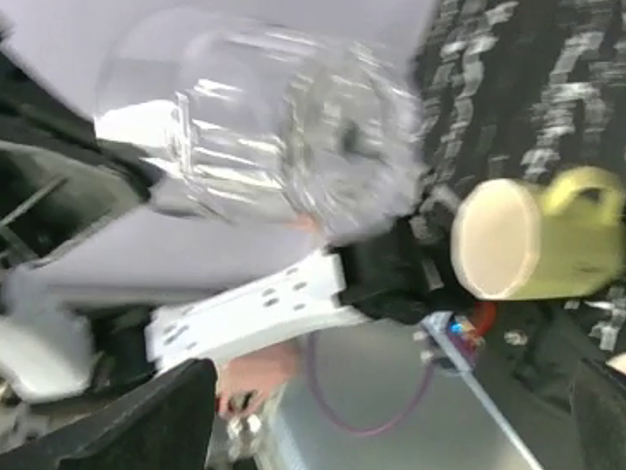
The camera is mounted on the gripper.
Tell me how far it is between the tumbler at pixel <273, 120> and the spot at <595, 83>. 0.395 m
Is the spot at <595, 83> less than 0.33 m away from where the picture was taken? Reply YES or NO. NO
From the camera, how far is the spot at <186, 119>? 0.239 m
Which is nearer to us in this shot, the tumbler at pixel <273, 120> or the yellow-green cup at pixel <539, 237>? the tumbler
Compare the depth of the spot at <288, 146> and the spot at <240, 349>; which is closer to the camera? the spot at <288, 146>
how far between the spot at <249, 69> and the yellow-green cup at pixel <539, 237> 0.262 m
